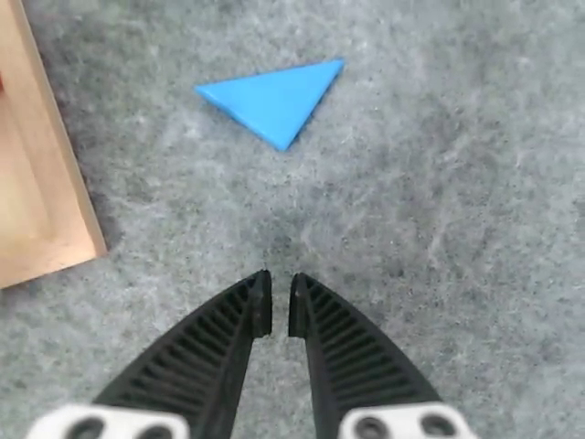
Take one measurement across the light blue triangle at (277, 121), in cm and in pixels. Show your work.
Actual size ≈ 2.5 cm
Endpoints: (268, 72), (283, 150)
Apparent size = sqrt((283 - 268)^2 + (150 - 72)^2) = 79 px
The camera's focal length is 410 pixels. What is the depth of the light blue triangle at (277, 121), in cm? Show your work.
Distance = focal length * actual size / apparent size = 410 * 2.5 / 79 = 13.0 cm
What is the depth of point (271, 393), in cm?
14.2
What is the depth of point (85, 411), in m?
0.072
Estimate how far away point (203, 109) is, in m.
0.137
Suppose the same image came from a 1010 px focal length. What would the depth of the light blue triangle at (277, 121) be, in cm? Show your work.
Distance = focal length * actual size / apparent size = 1010 * 2.5 / 79 = 32.0 cm
